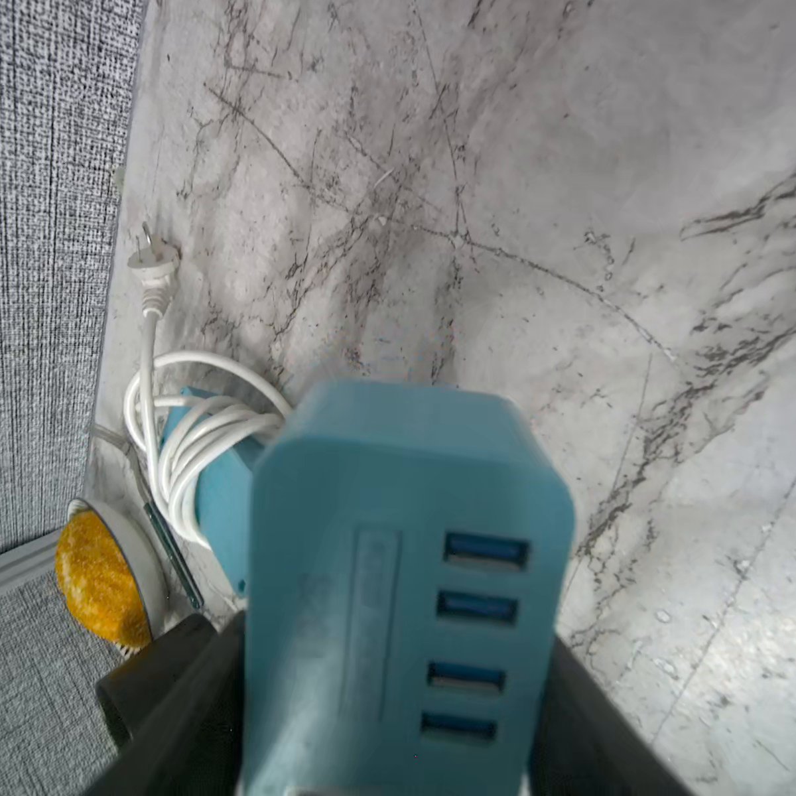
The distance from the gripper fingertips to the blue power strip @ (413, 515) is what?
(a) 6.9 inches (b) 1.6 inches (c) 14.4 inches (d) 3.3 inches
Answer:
b
